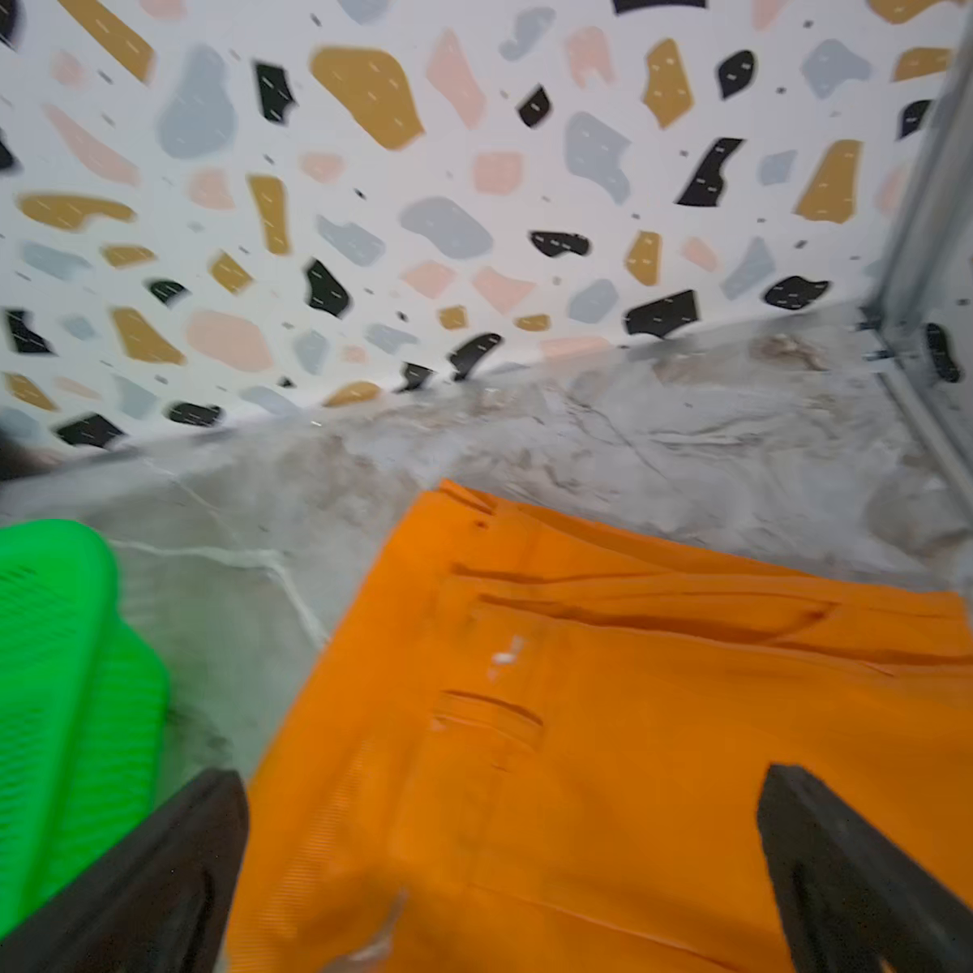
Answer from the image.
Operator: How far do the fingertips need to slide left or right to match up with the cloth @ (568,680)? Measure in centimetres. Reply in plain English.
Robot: The side-to-side move that centers the gripper on the cloth @ (568,680) is 2.7 cm right.
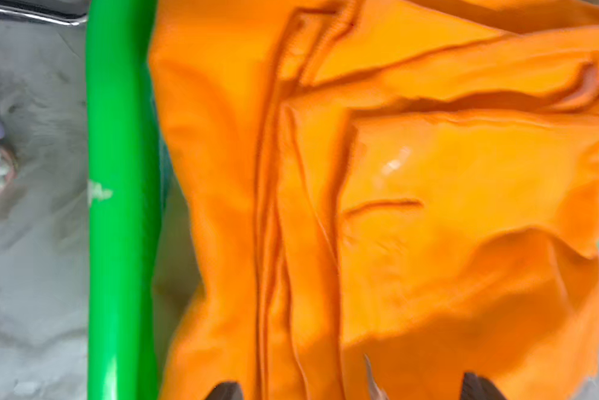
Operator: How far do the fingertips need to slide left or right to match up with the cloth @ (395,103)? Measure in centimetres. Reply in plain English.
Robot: The side-to-side move that centers the gripper on the cloth @ (395,103) is 1.8 cm right.
